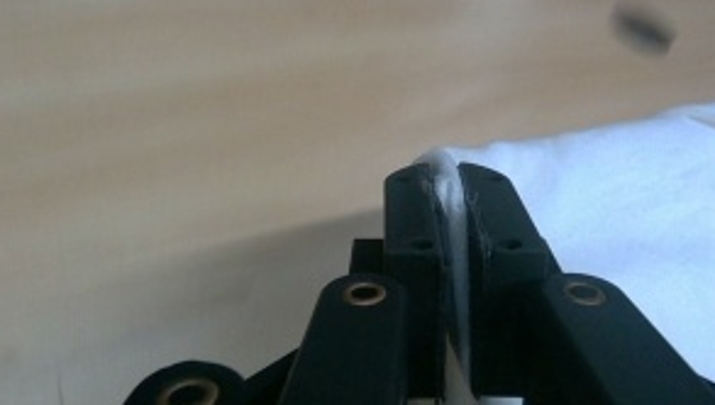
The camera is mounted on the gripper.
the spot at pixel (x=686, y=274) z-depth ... 21.3 centimetres
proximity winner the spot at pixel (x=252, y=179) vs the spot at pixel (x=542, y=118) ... the spot at pixel (x=252, y=179)
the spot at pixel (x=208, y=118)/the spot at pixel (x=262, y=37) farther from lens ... the spot at pixel (x=262, y=37)
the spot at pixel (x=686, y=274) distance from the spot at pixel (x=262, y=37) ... 22.9 centimetres
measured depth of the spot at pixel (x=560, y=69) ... 31.3 centimetres
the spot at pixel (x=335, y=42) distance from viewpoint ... 28.6 centimetres
